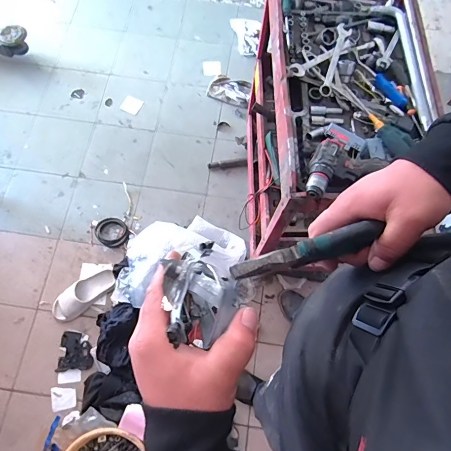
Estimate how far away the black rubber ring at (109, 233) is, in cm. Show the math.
Opposite edges: (94, 233), (129, 233)
Real span across the line of sight: about 15.5 cm
Apparent span = 129 - 94 = 35 px
Focal length: about 340 px
Distance from the camera = focal length * real span / apparent span = 340 * 15.5 / 35 = 150.6 cm
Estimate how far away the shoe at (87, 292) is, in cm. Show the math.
Opposite edges: (53, 317), (112, 271)
Real span across the line of sight: about 30.6 cm
Apparent span = sqrt((112 - 53)^2 + (317 - 271)^2) = 75 px
Distance from the camera = focal length * real span / apparent span = 340 * 30.6 / 75 = 138.7 cm
